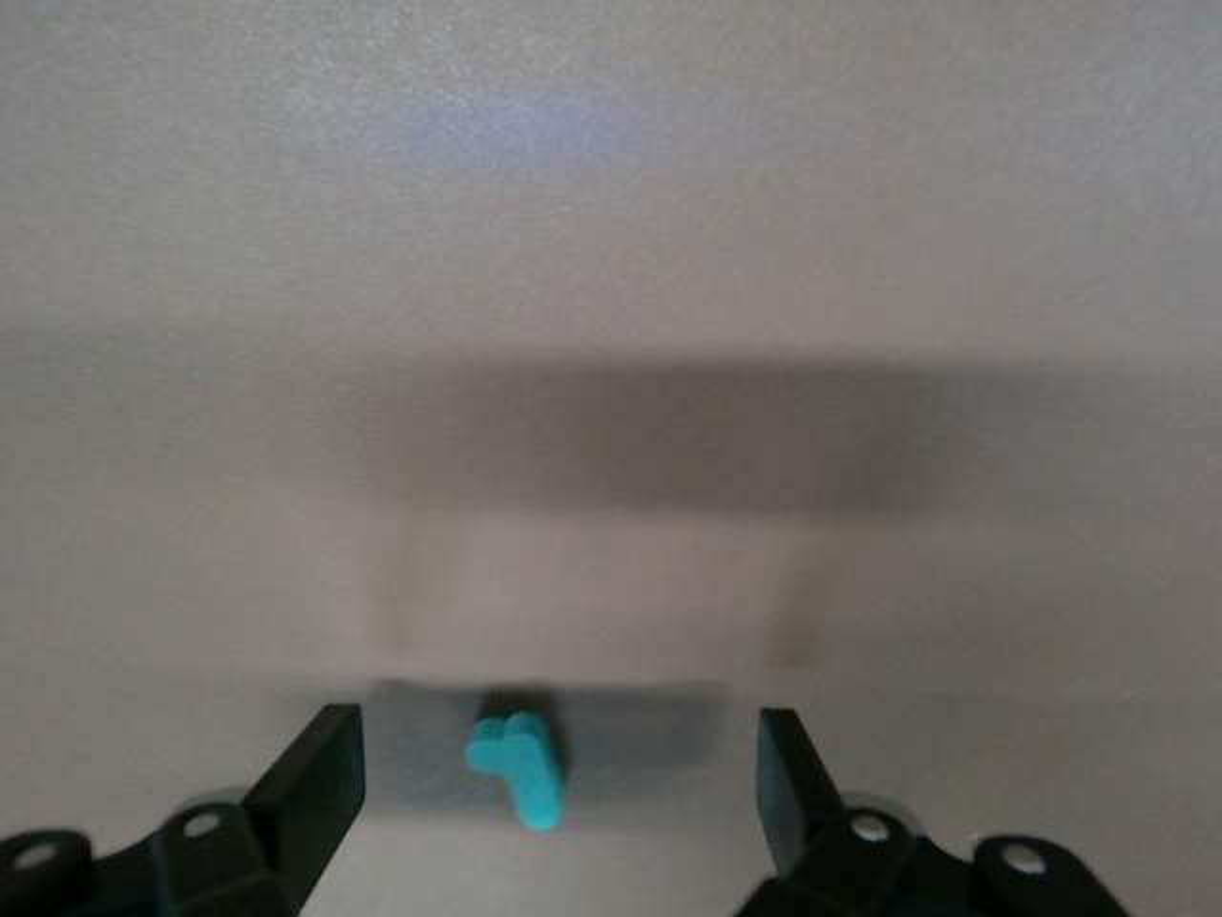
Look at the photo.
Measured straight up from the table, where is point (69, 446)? Approx. 0.0 centimeters
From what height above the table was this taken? Approx. 14.1 centimeters
